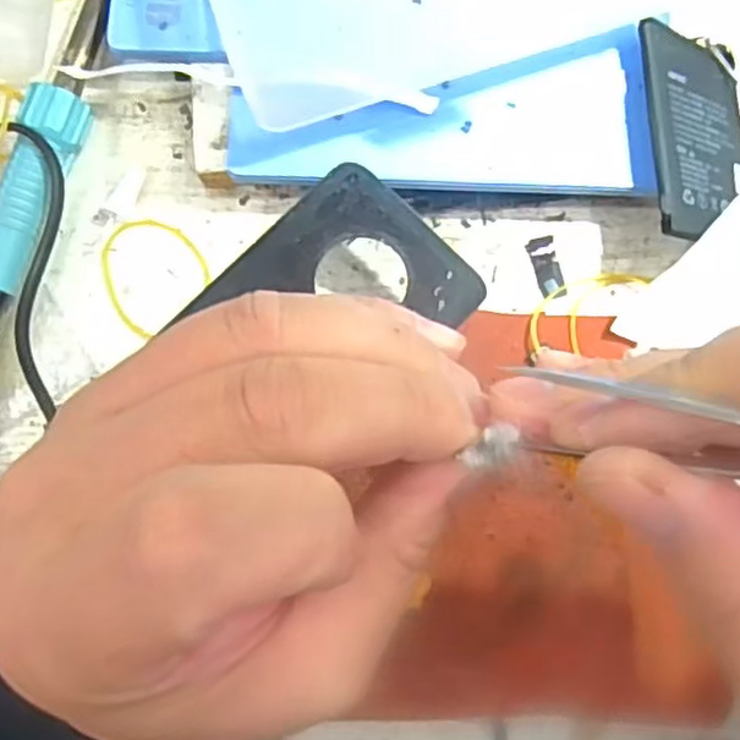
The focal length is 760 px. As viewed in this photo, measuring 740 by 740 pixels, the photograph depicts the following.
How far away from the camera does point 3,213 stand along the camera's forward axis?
29.9cm

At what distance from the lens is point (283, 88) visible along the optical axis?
0.896 feet

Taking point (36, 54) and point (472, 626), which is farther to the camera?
point (36, 54)

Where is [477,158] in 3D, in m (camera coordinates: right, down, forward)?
(0.042, -0.081, 0.289)

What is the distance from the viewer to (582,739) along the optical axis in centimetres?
26.9

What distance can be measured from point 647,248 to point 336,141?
0.13m

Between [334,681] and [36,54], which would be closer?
[334,681]

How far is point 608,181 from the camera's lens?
0.28 metres

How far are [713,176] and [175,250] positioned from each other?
0.703ft

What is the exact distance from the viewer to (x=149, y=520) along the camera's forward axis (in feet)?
0.36

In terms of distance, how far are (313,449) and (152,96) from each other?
24.6 cm

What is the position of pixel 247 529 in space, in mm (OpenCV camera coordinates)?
(-18, 23, 114)

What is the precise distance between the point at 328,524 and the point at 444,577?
145mm

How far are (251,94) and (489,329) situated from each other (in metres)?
0.12

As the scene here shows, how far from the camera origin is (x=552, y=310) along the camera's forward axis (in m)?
0.30

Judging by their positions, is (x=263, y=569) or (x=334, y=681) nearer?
(x=263, y=569)

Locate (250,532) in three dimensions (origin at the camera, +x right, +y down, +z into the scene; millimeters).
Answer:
(-17, 24, 114)

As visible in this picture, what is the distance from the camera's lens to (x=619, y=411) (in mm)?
134

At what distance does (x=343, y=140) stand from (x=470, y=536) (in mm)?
155

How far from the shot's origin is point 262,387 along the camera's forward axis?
137 mm

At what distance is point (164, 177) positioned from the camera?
32.1 cm

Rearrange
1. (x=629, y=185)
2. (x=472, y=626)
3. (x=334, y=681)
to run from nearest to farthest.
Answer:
1. (x=334, y=681)
2. (x=472, y=626)
3. (x=629, y=185)

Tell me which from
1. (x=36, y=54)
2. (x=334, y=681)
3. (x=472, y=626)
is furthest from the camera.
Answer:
(x=36, y=54)
